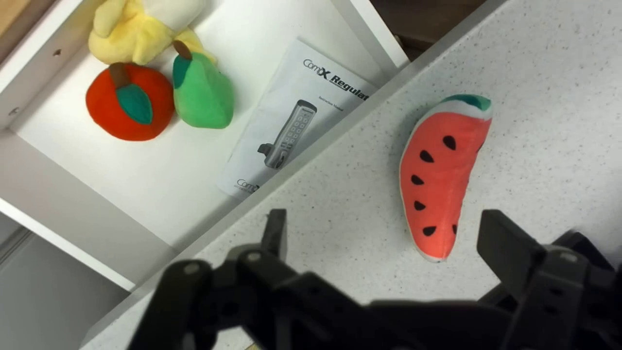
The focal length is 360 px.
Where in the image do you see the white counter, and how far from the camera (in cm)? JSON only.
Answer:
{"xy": [340, 194], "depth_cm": 30.6}

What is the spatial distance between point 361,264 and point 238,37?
27.4 centimetres

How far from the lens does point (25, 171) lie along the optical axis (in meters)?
0.39

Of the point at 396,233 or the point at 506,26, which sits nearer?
the point at 506,26

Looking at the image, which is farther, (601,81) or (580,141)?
(580,141)

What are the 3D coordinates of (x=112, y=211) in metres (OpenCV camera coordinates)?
(-0.253, 0.046, 0.453)

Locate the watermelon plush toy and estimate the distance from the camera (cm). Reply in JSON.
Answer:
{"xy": [435, 180], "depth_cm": 25.5}

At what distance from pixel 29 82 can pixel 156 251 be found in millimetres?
236

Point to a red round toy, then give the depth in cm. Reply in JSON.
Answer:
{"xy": [130, 102], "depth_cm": 34.3}

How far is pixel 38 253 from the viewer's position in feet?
1.62

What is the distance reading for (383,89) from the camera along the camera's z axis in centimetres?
29.2

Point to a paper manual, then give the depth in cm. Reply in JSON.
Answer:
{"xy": [296, 117], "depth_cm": 43.1}

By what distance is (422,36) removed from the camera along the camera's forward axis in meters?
0.40

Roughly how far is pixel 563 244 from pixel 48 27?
19.84 inches

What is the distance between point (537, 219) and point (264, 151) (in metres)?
0.30

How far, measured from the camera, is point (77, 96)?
0.40 meters

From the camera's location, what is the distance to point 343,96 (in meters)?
0.42

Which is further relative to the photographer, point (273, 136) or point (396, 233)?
point (273, 136)

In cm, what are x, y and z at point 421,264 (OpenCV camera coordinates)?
(10.7, 8.7, 34.8)

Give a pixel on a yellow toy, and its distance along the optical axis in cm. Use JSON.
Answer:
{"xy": [141, 34], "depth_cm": 32.7}

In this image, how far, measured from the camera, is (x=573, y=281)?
0.317 ft

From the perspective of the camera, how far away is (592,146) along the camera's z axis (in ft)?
1.02
